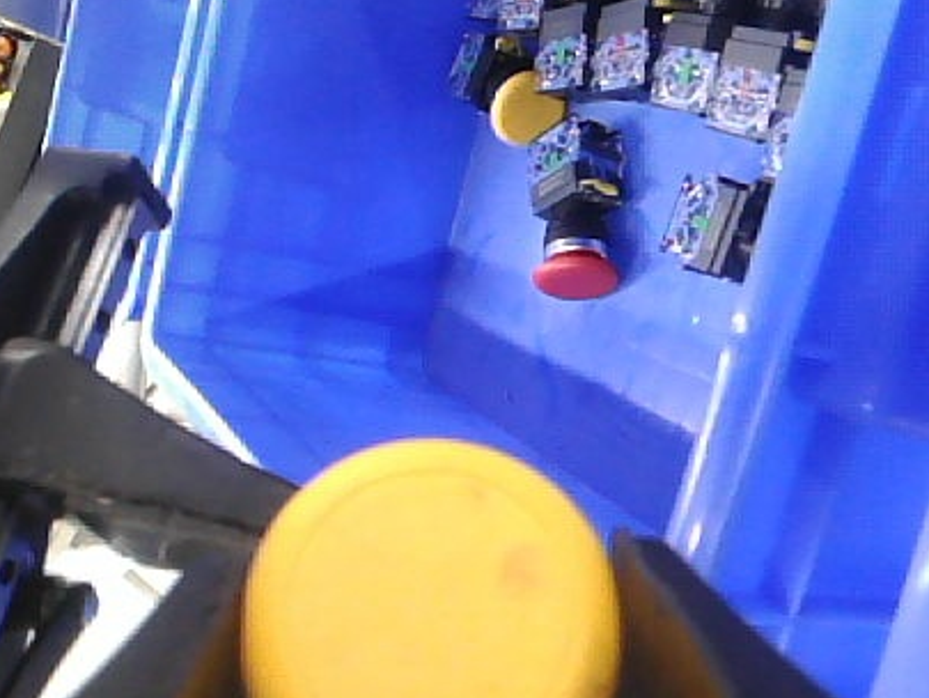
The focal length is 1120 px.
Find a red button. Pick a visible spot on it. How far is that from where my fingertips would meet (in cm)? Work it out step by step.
Where the fingertips would meet: pixel (431, 630), depth ~ 11.7 cm
Red button: pixel (576, 274), depth ~ 49.8 cm
Ahead = object depth - fingertip depth = 49.8 - 11.7 = 38.1 cm
Right of the fingertips ~ 6.7 cm
Down from the fingertips ~ -5.4 cm
Total distance = sqrt(ahead**2 + right**2 + down**2) = sqrt(38.1**2 + 6.7**2 + (-5.4)**2) = 39.1 cm
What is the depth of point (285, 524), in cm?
10.1
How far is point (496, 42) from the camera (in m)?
0.581
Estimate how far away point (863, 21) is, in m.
0.193
